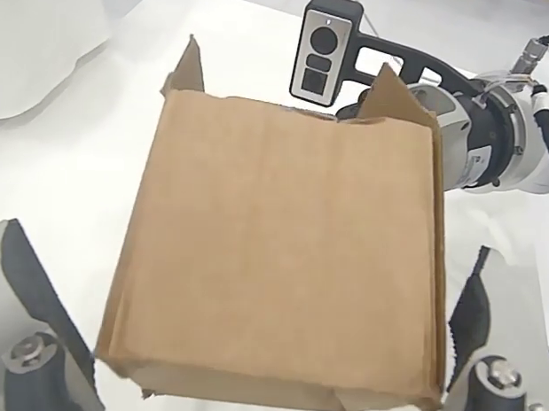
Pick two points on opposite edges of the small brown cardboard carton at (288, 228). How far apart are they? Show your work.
True size ≈ 7.5 cm
Endpoints: (132, 213), (442, 243)
Size in pixels = √((442 − 132)² + (243 − 213)²) = 311 px
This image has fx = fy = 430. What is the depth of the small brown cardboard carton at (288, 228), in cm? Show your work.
Distance from the camera = focal length × true size ÷ size in pixels = 430 × 7.5 ÷ 311 = 10.4 cm
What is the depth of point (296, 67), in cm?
28.5
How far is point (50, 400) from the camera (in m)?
0.072
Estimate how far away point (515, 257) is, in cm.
45.3
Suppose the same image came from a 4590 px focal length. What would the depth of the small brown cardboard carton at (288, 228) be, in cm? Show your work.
Distance from the camera = focal length × true size ÷ size in pixels = 4590 × 7.5 ÷ 311 = 110.7 cm
